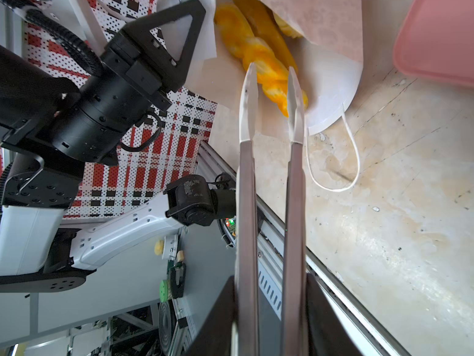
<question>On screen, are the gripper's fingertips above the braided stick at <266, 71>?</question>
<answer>no</answer>
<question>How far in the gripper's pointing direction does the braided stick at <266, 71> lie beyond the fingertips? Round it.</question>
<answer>25 centimeters</answer>
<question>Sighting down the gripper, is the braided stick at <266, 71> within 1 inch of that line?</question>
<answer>no</answer>
